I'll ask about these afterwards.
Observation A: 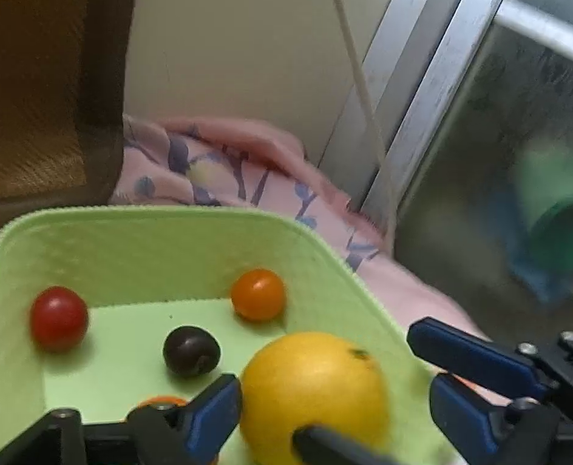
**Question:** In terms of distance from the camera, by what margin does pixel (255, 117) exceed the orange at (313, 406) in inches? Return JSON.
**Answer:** {"estimate_in": 12.0}

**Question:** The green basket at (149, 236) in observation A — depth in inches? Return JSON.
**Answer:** {"estimate_in": 9.3}

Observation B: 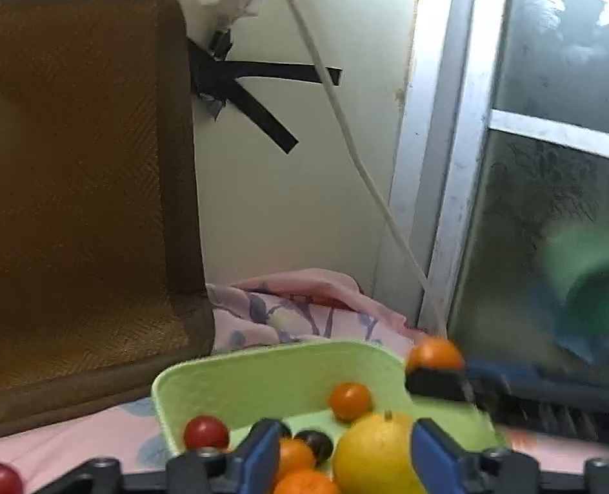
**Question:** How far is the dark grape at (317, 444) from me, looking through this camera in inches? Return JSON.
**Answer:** {"estimate_in": 11.0}

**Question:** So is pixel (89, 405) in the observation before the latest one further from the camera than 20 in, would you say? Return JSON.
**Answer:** {"estimate": false}

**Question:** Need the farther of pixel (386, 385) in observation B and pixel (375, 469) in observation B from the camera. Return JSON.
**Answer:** {"estimate": "pixel (386, 385) in observation B"}

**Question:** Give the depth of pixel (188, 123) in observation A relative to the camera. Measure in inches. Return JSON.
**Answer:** {"estimate_in": 15.1}

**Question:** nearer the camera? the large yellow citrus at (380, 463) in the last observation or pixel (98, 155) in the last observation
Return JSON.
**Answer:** {"estimate": "large yellow citrus at (380, 463) in the last observation"}

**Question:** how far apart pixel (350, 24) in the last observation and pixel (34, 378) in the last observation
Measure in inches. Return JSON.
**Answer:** {"estimate_in": 18.5}

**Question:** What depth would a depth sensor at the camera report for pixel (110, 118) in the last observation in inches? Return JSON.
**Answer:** {"estimate_in": 14.3}

